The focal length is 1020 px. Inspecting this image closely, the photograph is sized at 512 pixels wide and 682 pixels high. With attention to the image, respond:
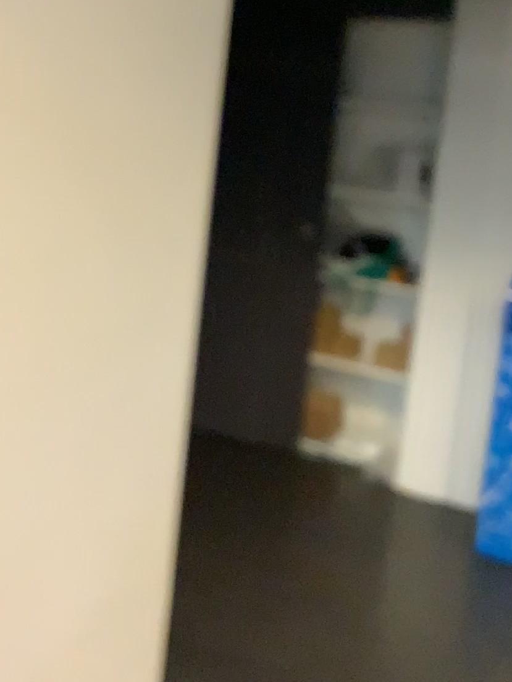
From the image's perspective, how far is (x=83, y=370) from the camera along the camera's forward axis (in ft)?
6.87

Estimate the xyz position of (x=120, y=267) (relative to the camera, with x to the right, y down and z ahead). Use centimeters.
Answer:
(-29, -15, 214)

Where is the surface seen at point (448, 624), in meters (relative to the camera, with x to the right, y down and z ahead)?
(0.60, 0.88, 3.31)

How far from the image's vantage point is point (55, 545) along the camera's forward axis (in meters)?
2.13

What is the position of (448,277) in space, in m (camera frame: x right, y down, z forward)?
(0.81, -0.27, 4.30)

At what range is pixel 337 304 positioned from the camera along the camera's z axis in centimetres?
482

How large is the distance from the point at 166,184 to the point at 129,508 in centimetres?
75

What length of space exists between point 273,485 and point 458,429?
81 centimetres

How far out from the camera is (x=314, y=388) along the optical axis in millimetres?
4882

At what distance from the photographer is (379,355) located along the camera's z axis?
4834 millimetres

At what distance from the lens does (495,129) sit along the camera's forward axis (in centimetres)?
414

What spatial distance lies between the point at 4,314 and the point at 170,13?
761 millimetres

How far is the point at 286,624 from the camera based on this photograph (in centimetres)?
317

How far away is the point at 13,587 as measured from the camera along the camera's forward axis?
2.02 metres

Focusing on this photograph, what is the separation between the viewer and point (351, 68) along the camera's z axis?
15.4ft

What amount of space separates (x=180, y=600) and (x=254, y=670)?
40 cm
